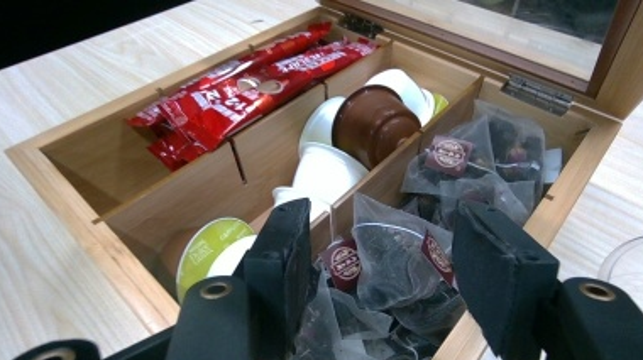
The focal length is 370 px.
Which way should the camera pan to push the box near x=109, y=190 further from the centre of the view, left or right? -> right
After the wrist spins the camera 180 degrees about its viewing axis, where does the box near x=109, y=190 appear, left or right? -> right
